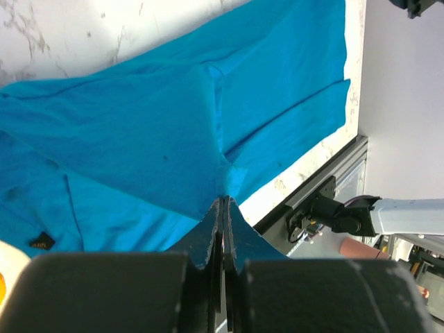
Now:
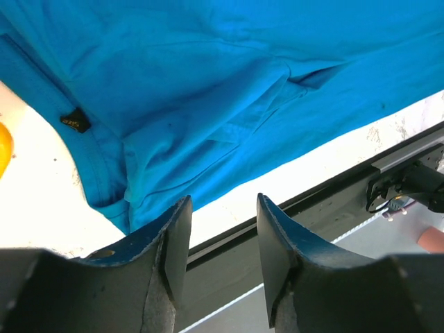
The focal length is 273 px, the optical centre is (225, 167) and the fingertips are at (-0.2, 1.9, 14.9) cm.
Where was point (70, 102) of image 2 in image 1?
[37, 229]
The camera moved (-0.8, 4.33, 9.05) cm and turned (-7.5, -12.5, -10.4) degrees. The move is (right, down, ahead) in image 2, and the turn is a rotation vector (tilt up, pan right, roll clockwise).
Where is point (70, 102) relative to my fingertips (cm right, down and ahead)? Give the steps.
Match in image 1: (37, 229)
Lens distortion: small
Without the rotation = (37, 229) rotated by (7.5, 12.5, 10.4) degrees = (112, 162)
Disparity in y = 162 − 102 = 60 px
Pixels from centre = 162 − 167 = -5 px
Depth = (focal length × move down − pixels from centre × move ahead) ÷ disparity = (273 × 4.33 − (-5) × 9.05) ÷ 60 = (1182.09 − (-45.25)) ÷ 60 = 1227.34 ÷ 60 = 20.5 cm
Right of the camera ≈ -11.8 cm
Down from the camera ≈ -5.0 cm
Offset = (right, down, depth) − fingertips = (-11.8, -5.0, 20.5) − (-0.2, 1.9, 14.9) = (-11.6, -6.9, 5.6) cm
Is that point where the fingertips would close? no
